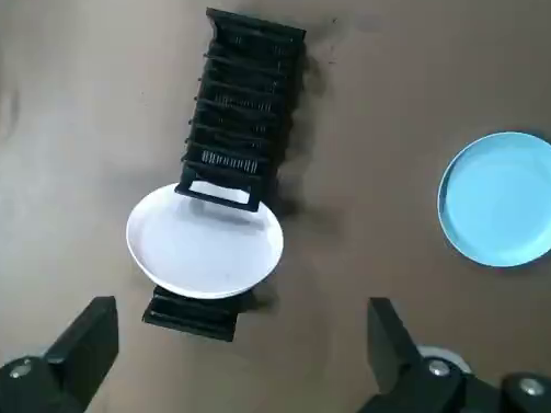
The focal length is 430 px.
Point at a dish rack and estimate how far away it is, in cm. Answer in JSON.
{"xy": [253, 68], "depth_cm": 54.2}
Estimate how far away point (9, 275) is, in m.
0.615
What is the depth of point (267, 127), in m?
0.550
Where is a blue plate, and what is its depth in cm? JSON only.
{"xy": [506, 195], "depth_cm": 57.8}
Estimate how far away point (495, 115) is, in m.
0.571
